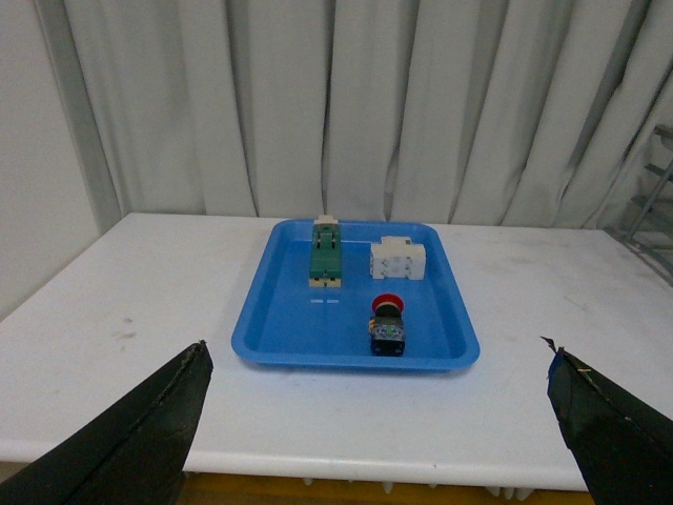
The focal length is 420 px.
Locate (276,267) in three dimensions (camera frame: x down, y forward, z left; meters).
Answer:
(0.013, 0.595, 0.085)

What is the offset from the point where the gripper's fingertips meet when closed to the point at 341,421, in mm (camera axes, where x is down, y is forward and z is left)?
(131, 291, 4)

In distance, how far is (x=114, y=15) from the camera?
562 mm

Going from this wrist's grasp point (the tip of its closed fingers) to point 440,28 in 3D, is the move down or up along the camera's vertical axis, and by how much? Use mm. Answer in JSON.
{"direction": "up", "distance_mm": 327}

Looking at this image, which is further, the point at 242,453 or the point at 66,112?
the point at 66,112

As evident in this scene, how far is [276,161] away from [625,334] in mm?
542

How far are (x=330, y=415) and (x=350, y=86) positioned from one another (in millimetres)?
442

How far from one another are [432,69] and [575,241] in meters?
0.382

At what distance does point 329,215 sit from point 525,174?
12.94 inches

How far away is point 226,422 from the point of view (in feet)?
1.277

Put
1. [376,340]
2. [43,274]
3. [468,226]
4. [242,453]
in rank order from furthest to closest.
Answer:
[468,226], [43,274], [376,340], [242,453]

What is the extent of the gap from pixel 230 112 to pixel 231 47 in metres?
0.088

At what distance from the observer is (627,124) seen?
24.20 inches

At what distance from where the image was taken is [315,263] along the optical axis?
0.578m

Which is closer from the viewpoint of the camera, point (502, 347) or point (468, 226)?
point (502, 347)

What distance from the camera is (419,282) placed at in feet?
1.942

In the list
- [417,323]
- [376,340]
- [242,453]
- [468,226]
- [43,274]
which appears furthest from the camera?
[468,226]

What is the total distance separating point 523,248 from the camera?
0.685 meters

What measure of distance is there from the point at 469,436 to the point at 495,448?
0.94 inches

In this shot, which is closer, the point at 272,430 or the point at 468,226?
the point at 272,430

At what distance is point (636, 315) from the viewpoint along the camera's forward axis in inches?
21.44

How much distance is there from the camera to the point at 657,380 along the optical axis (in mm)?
449

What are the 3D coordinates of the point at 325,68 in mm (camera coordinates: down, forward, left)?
(-270, 596, 15)

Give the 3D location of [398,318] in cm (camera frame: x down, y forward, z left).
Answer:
(6.8, 47.8, -7.0)

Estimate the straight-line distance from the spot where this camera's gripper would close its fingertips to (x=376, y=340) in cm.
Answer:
35.3

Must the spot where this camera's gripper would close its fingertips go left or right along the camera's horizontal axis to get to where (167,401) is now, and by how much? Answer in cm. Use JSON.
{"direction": "left", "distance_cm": 4.1}

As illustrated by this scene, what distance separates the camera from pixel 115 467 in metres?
0.065
